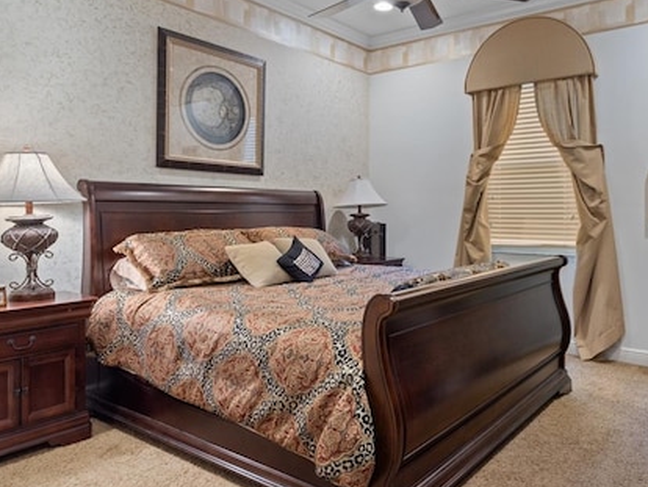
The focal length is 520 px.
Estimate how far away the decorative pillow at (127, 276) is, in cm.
314.0
